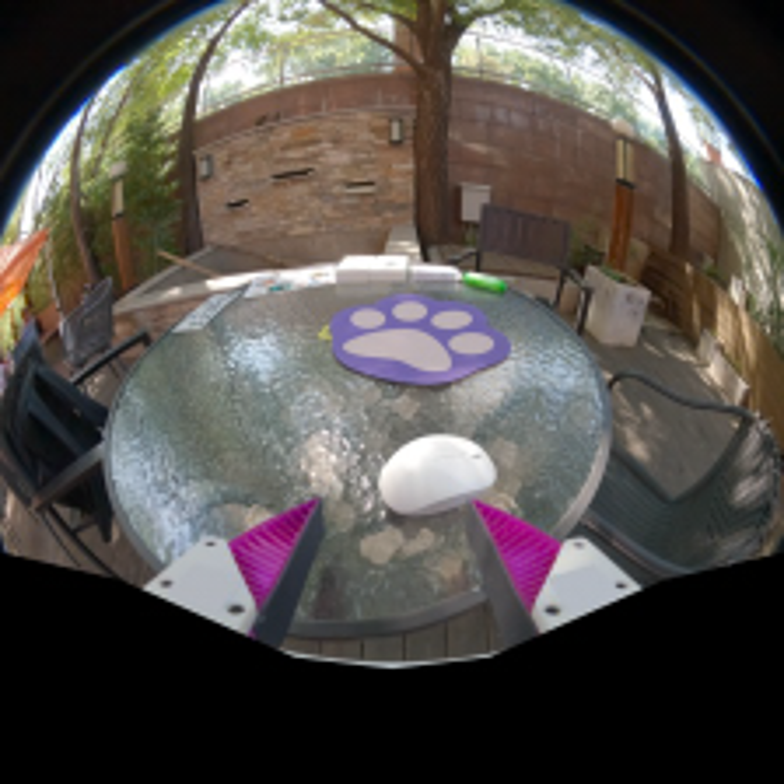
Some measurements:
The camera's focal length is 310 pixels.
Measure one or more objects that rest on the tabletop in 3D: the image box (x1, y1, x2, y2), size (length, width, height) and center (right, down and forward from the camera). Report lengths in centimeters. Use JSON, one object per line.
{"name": "white computer mouse", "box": [378, 434, 497, 514], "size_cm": [9.1, 5.0, 3.6], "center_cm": [3.6, 6.7, 23.2]}

